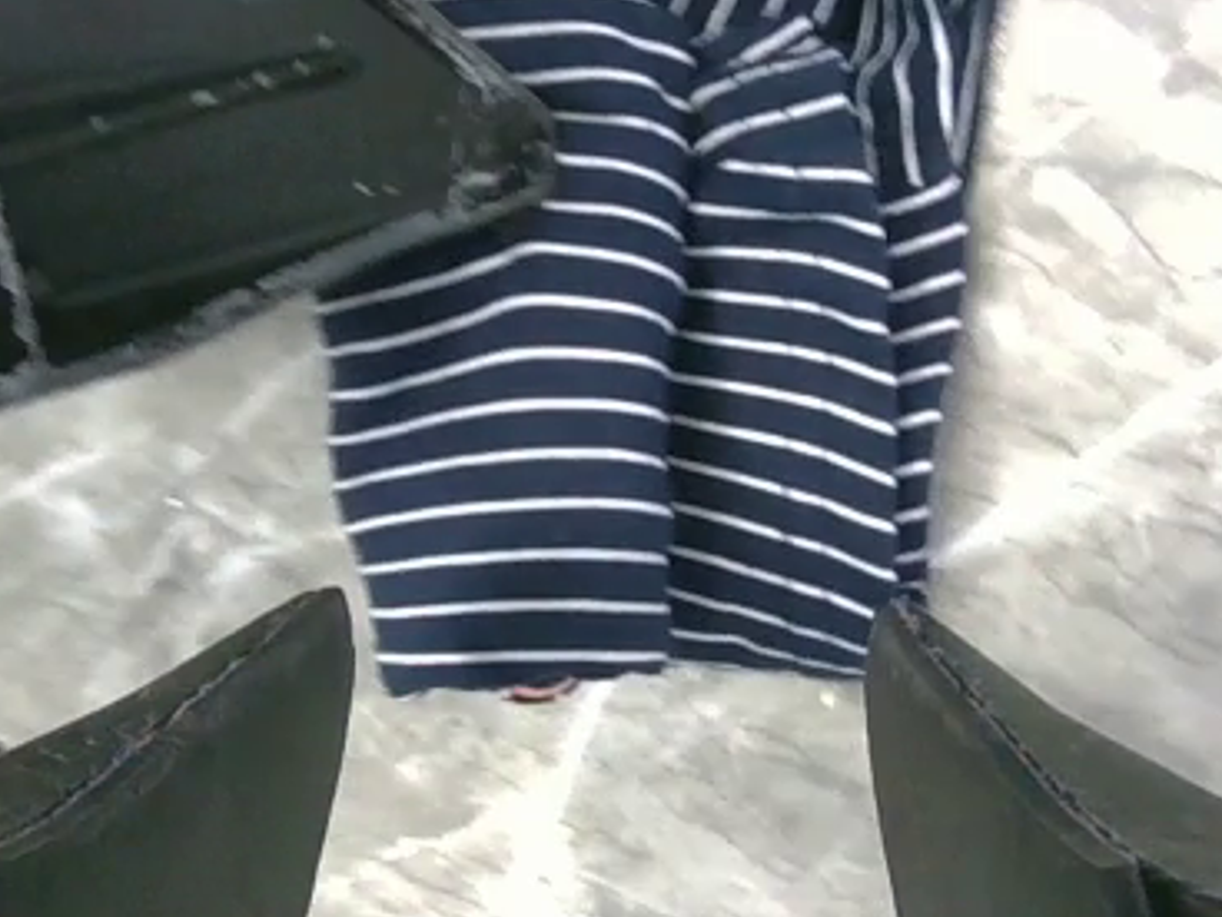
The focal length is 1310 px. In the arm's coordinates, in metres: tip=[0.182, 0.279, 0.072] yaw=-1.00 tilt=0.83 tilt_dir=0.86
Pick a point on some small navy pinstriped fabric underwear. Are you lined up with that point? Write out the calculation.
Small navy pinstriped fabric underwear: pixel (639, 407)
Where the gripper would land if lowered straight down: (671, 589)
Error right in the picture ≈ -0.005 m
Error up in the picture ≈ 0.025 m
Picture right, in the arm's axes = (cos(yaw), sin(yaw)) = (cos(-1.00), sin(-1.00)) = (0.540, -0.841)
Picture up, in the arm's axes = (-sin(yaw), cos(yaw)) = (0.841, 0.540)
Move = error right × picture right + error up × picture up = -0.005 × (0.540, -0.841) + 0.025 × (0.841, 0.540) = (0.018, 0.018) m
New position = tip + move = (0.182, 0.279) + (0.018, 0.018) = (0.200, 0.297) m
Length of the move = √(0.018² + 0.018²) = 0.025 m
Lined up (within 0.02 m)? 0.025 ≥ 0.02, so no
